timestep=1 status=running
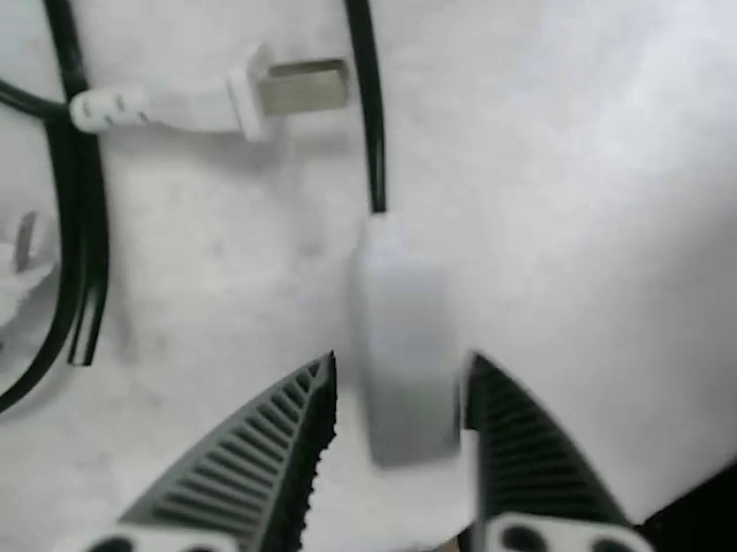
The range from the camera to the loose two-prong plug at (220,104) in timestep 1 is nine centimetres.
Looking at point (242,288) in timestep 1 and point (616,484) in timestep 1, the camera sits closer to point (242,288) in timestep 1.
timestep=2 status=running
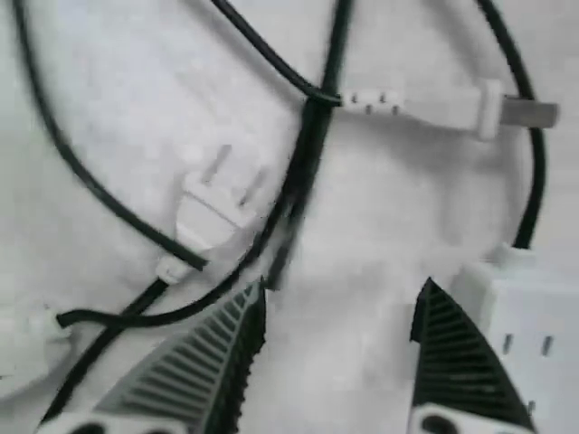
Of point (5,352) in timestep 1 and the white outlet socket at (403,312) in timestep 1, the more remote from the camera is point (5,352) in timestep 1.
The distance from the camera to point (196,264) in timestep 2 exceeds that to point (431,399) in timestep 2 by four centimetres.
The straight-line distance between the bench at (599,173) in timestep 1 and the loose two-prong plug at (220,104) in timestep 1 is eight centimetres.
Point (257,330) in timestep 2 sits eleven centimetres from the camera.
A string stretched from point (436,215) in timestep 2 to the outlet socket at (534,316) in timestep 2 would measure four centimetres.
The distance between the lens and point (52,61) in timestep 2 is twelve centimetres.
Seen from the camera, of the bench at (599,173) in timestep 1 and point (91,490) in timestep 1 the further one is point (91,490) in timestep 1.
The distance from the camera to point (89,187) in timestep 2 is thirteen centimetres.
